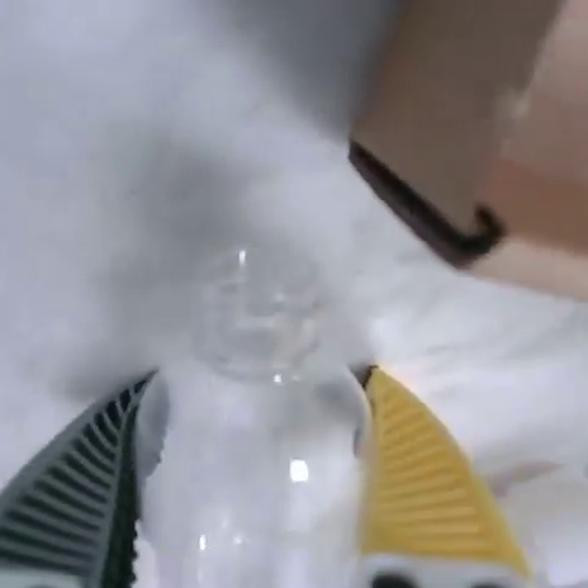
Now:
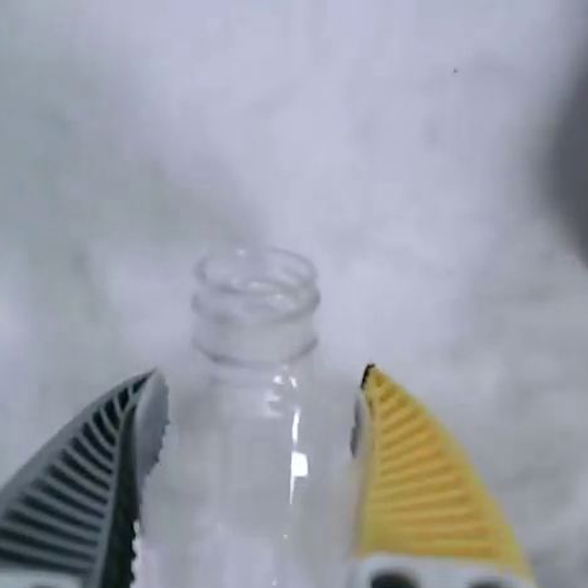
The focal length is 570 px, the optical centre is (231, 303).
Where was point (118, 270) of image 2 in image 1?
out of view
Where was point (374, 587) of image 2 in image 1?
on the gripper
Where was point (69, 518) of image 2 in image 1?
on the gripper
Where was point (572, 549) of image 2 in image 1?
hidden
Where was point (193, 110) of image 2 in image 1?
out of view
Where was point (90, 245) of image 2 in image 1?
out of view
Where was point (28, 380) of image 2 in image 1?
out of view
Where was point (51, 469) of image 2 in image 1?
on the gripper
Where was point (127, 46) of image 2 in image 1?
out of view
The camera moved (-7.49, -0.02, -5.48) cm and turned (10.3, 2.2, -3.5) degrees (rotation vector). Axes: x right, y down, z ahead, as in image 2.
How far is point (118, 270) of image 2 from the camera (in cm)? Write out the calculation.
Same point in image 1: out of view, so can't triangulate
Depth by eye ≈ 15.8 cm
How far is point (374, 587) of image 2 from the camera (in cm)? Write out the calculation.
Same point in image 1: it moves with the camera, so can't triangulate
Depth by eye ≈ 7.4 cm
